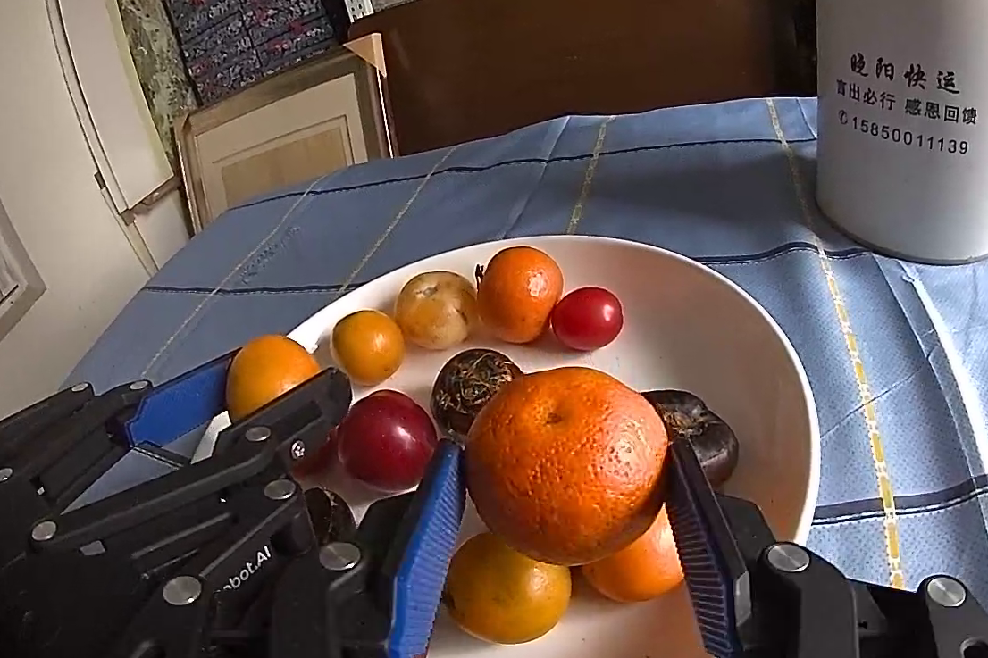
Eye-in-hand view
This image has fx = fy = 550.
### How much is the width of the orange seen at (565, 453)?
4.2 centimetres

